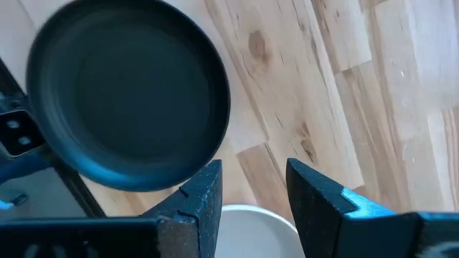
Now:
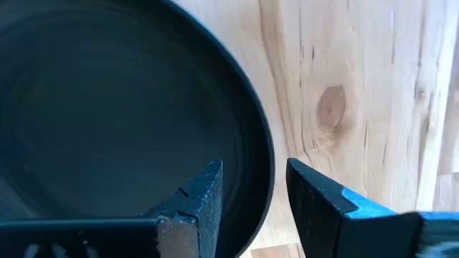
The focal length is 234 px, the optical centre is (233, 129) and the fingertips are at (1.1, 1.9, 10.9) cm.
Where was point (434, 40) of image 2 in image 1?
out of view
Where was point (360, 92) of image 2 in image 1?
[269, 32]
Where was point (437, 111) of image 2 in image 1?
[316, 34]
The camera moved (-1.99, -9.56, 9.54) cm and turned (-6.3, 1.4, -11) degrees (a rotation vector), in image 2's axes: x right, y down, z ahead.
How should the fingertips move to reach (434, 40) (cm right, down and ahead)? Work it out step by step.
Same point in image 1: out of view, so can't triangulate
Depth by eye ≈ 12.1 cm
Right of the camera = (x - centre x) × depth / focal length = (434 - 233) × 12.1 / 234 = 10.4 cm
Down from the camera = (y - centre y) × depth / focal length = (40 - 129) × 12.1 / 234 = -4.6 cm
From the fingertips = (right, down, depth) - fingertips = (10.4, -4.6, 12.1) - (1.1, 1.9, 10.9) = (9.3, -6.5, 1.2) cm
Would the fingertips close on that exact spot? no
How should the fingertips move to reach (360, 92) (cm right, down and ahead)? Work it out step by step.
Same point in image 1: (269, 32)
Lens distortion: small
Without the rotation = (269, 32) rotated by (6.3, -1.4, 11) degrees = (286, 10)
Shift in y = 10 - 92 = -82 px
Pixels from centre = 10 - 129 = -119 px
Depth = (focal length × move down - pixels from centre × move ahead) / shift = (234 × (-9.56) - (-119) × 9.54) / (-82) = (-2237.04 - (-1135.26)) / (-82) = -1101.78 / (-82) = 13.4 cm
Right of the camera = (x - centre x) × depth / focal length = (360 - 233) × 13.4 / 234 = 7.3 cm
Down from the camera = (y - centre y) × depth / focal length = (92 - 129) × 13.4 / 234 = -2.1 cm
From the fingertips = (right, down, depth) - fingertips = (7.3, -2.1, 13.4) - (1.1, 1.9, 10.9) = (6.2, -4.0, 2.5) cm
Would the fingertips close on that exact spot? no
